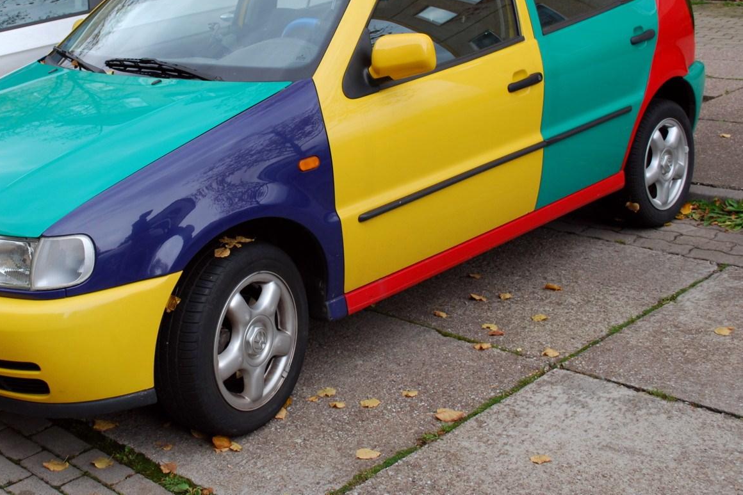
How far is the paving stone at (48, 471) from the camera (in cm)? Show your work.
Endpoints: (21, 462), (81, 474)
True size ~ 20.9 cm
Size in pixels = sqrt((81 - 21)**2 + (474 - 462)**2) = 61 px
Focal length ~ 1040 px
Distance from the camera = focal length * true size / size in pixels = 1040 * 20.9 / 61 = 356.3 cm
